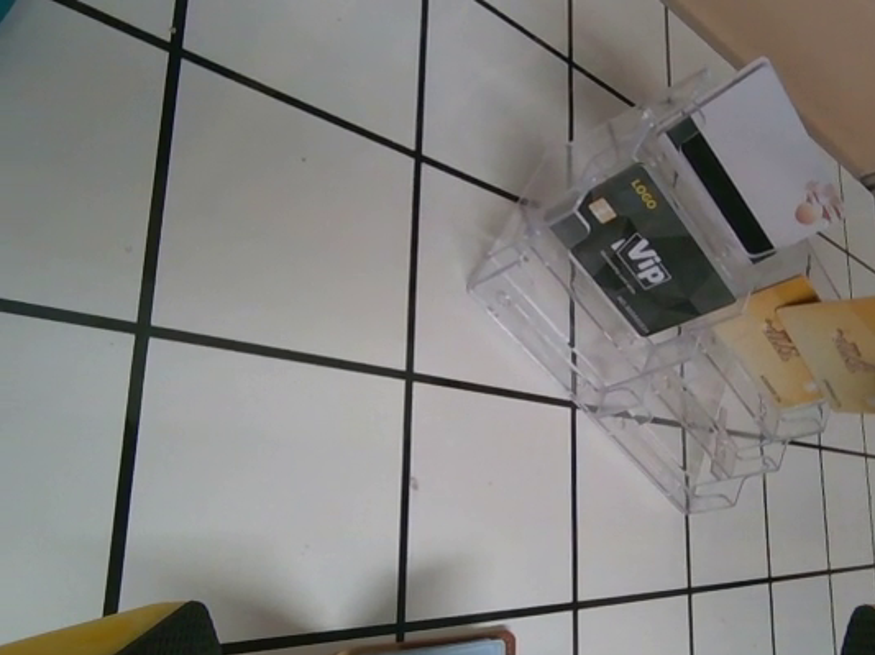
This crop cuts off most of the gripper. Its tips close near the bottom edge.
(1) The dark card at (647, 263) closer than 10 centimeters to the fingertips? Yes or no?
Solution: No.
